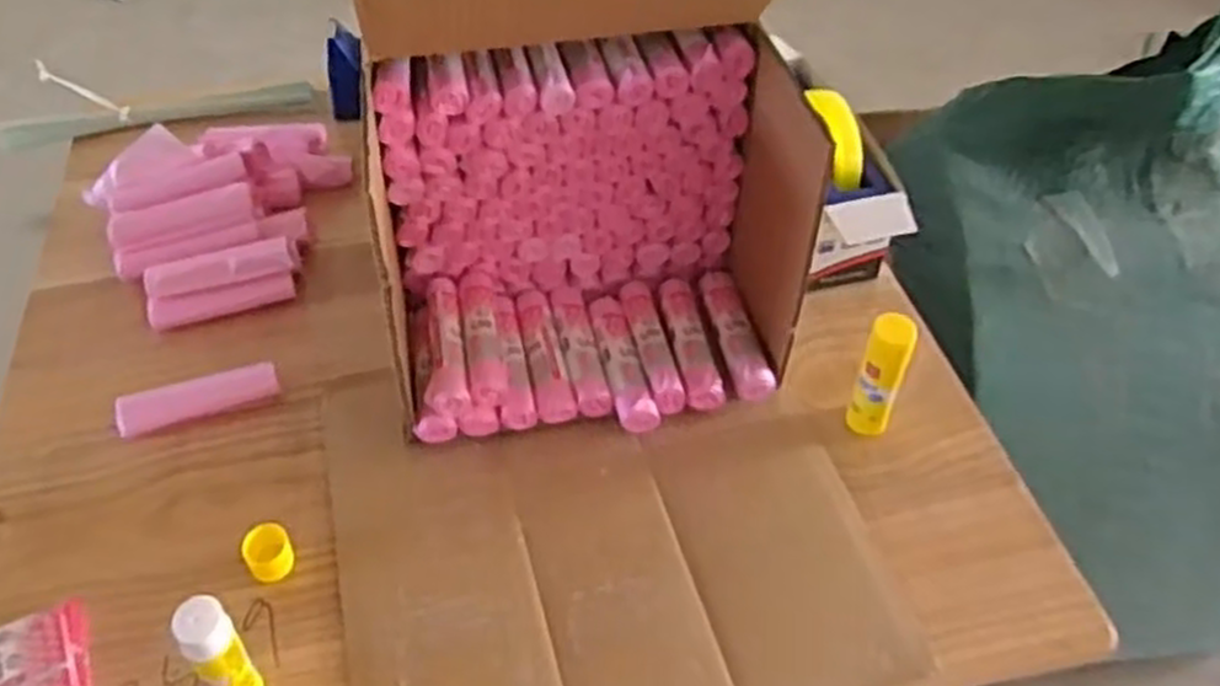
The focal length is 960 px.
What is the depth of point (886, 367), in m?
0.693
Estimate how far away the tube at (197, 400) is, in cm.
76.6
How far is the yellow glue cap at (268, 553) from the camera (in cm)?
66.5
